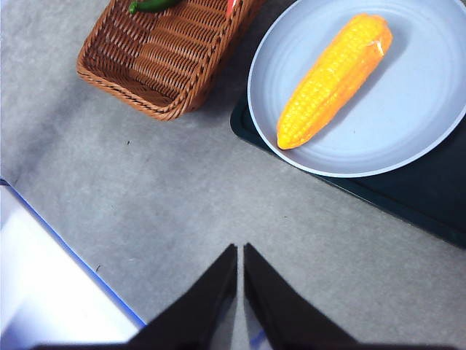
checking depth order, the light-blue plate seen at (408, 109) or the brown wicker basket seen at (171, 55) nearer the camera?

It looks like the light-blue plate is nearer.

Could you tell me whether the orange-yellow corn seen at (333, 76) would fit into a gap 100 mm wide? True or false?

True.

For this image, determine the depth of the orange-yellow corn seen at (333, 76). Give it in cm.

Around 27.9 cm.

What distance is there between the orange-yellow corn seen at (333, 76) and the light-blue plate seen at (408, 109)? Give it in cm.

Around 7.4 cm, point to point.

